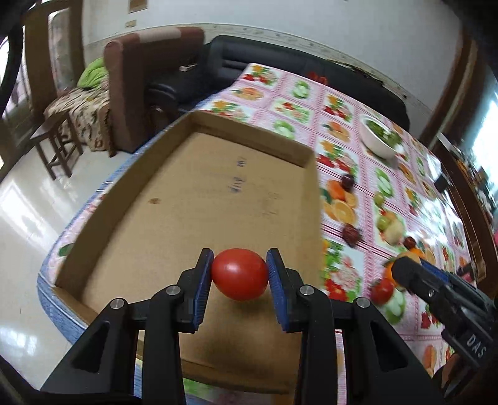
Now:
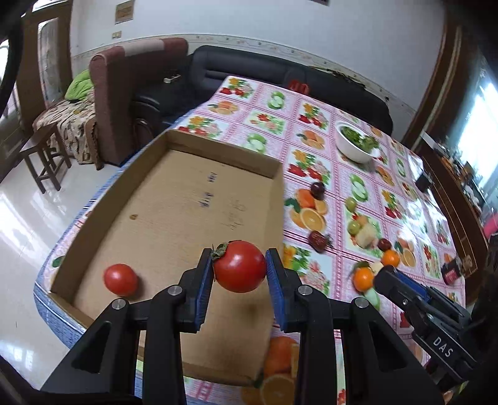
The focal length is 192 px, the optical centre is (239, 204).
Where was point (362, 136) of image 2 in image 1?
[386, 131]
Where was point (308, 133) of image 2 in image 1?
[334, 124]
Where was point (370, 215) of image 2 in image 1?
[396, 212]
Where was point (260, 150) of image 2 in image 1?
[289, 137]
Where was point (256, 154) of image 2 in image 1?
[288, 140]
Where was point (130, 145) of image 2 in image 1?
[144, 133]
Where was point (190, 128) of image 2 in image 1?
[214, 112]
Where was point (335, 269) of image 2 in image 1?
[366, 265]
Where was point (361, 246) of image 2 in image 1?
[389, 243]
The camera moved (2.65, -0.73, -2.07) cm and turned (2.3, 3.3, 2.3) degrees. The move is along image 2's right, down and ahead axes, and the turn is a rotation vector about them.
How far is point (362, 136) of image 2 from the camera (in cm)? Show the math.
Match in image 1: (386, 131)
Lens distortion: too large to triangulate
Estimated depth ≈ 42.1 cm
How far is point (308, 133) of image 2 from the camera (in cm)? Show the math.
Match in image 1: (334, 124)
Lens distortion: too large to triangulate
Estimated depth ≈ 46.7 cm
